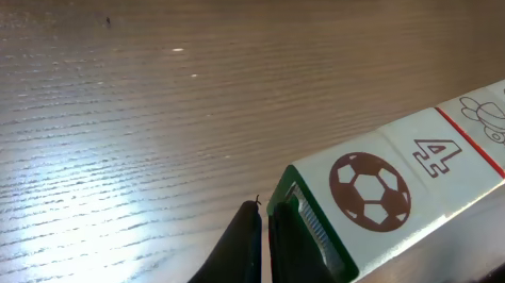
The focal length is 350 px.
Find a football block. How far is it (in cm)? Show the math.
Pixel: (378, 188)
Opposite edges: (395, 121), (456, 213)
Size in pixels = √((456 − 395)² + (213 − 121)²) = 110 px
True size ≈ 2.9 cm
Depth = focal length × true size ÷ size in pixels = 350 × 2.9 ÷ 110 = 9.2 cm
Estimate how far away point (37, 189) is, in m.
0.175
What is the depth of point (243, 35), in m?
0.214
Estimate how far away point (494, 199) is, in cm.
42.6
